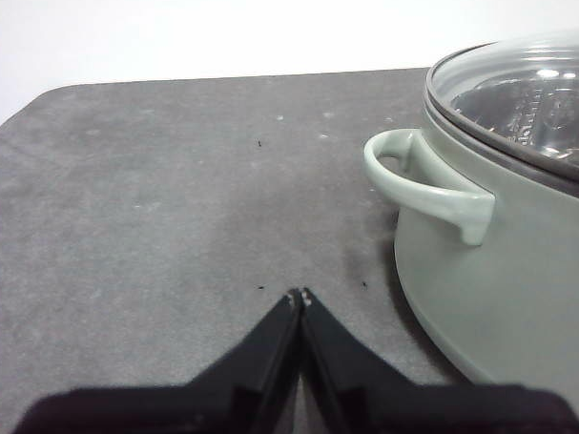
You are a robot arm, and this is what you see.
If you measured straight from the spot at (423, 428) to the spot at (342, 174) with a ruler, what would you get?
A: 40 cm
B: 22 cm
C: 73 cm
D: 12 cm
A: 40 cm
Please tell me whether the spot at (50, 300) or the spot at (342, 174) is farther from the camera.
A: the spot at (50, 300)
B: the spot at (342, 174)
B: the spot at (342, 174)
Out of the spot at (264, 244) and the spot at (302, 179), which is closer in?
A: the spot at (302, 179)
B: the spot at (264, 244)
B: the spot at (264, 244)
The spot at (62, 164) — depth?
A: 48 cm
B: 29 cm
A: 48 cm
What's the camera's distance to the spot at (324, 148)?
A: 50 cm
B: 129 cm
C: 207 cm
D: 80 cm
A: 50 cm
